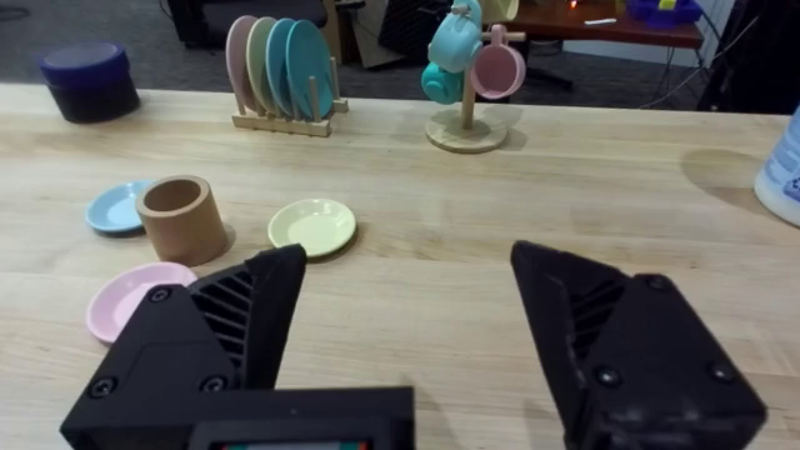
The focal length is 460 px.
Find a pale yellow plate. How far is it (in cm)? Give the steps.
Position in the image: (313, 224)
Endpoints: (269, 228), (355, 228)
Size in the image = 355 − 269 = 86 px
True size ≈ 7.9 cm
Distance from the camera = focal length × true size ÷ size in the image = 460 × 7.9 ÷ 86 = 42.3 cm
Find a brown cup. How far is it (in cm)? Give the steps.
Position in the image: (179, 193)
Endpoints: (166, 177), (196, 264)
Size in the image = √((196 − 166)² + (264 − 177)²) = 92 px
True size ≈ 7.9 cm
Distance from the camera = focal length × true size ÷ size in the image = 460 × 7.9 ÷ 92 = 39.5 cm
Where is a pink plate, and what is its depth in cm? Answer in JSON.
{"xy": [115, 301], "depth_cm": 35.7}
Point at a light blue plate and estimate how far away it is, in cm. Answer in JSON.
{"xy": [113, 216], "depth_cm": 44.1}
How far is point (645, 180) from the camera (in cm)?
49.6
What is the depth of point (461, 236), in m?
0.425
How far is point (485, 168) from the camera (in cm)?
51.3
